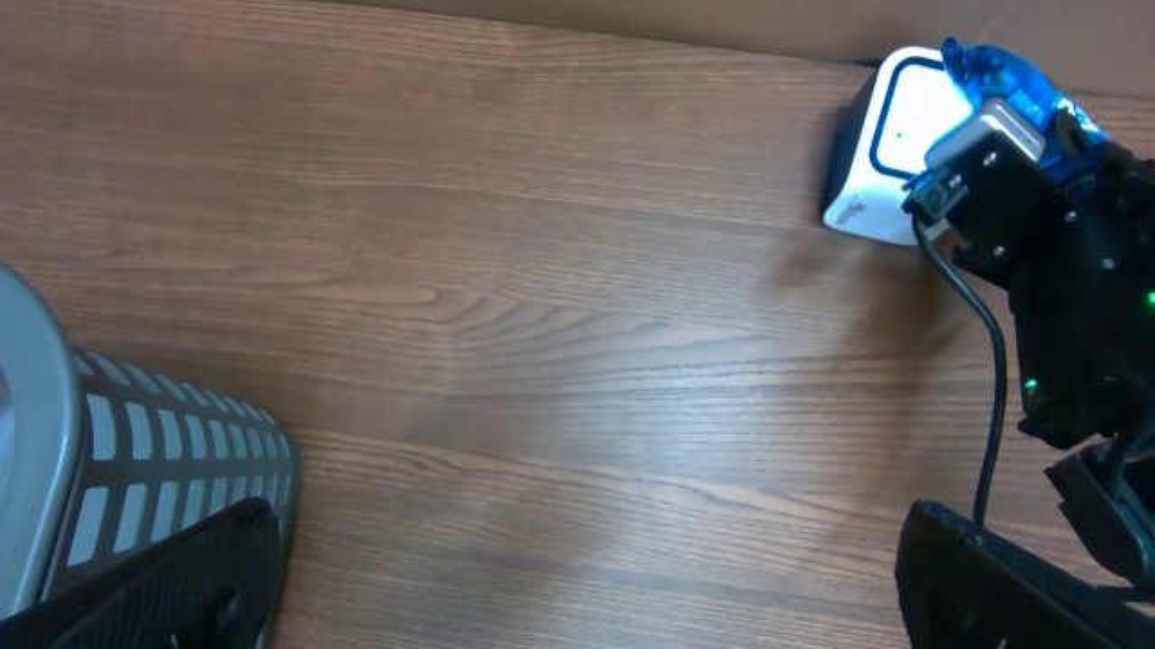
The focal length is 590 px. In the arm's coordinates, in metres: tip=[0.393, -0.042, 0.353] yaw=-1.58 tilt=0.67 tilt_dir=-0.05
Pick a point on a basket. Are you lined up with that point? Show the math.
Basket: at (154, 476)
Going straight down, the gripper lands at: (563, 472)
Offset right in the picture ≈ -0.178 m
Offset up in the picture ≈ 0.001 m
Picture right, in the arm's axes = (cos(yaw), sin(yaw)) = (cos(-1.58), sin(-1.58)) = (-0.009, -1.000)
Picture up, in the arm's axes = (-sin(yaw), cos(yaw)) = (1.000, -0.009)
Move = offset right × picture right + offset up × picture up = -0.178 × (-0.009, -1.000) + 0.001 × (1.000, -0.009) = (0.003, 0.178) m
New position = tip + move = (0.393, -0.042) + (0.003, 0.178) = (0.396, 0.136) m
Distance to move = √(0.003² + 0.178²) = 0.178 m
Lined up (within 0.02 m)? 0.178 ≥ 0.02, so no
